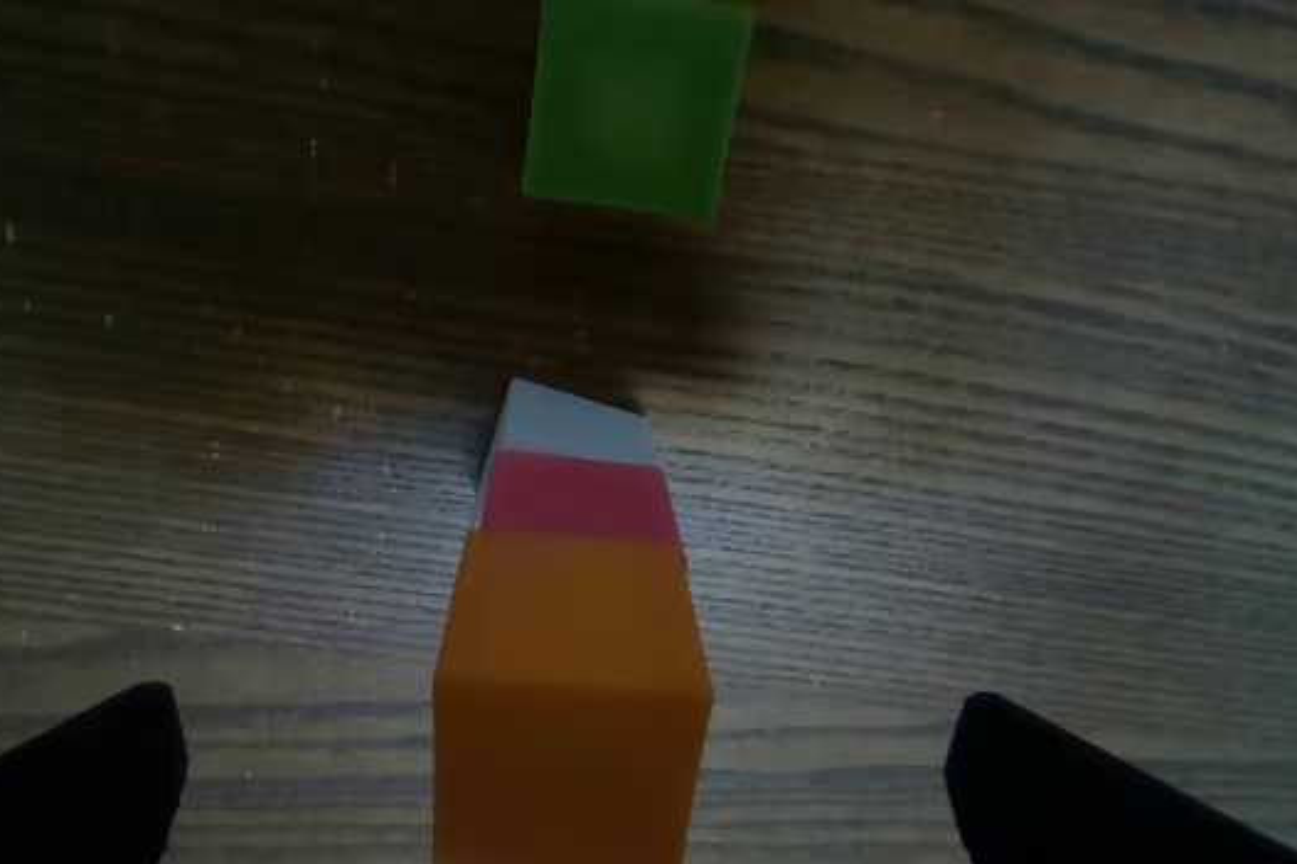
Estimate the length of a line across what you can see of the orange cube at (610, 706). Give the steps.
True span ≈ 2.6 cm
Endpoints: (433, 698), (711, 712)
Span in the image = √((711 - 433)² + (712 - 698)²) = 278 px
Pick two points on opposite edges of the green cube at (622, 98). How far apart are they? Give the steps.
True span ≈ 2.5 cm
Endpoints: (534, 84), (733, 116)
Span in the image = √((733 - 534)² + (116 - 84)²) = 202 px
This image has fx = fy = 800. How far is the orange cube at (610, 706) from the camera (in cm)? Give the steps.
Distance = focal length · true span / span in the image = 800 · 2.6 / 278 = 7.5 cm
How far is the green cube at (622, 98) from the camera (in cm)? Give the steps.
Distance = focal length · true span / span in the image = 800 · 2.5 / 202 = 9.9 cm
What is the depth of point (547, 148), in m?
0.10
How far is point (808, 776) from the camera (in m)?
0.18
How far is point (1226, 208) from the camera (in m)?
0.13
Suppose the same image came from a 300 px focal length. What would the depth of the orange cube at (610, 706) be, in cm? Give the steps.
Distance = focal length · true span / span in the image = 300 · 2.6 / 278 = 2.8 cm
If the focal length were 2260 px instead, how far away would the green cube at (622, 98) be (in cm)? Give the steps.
Distance = focal length · true span / span in the image = 2260 · 2.5 / 202 = 28.0 cm
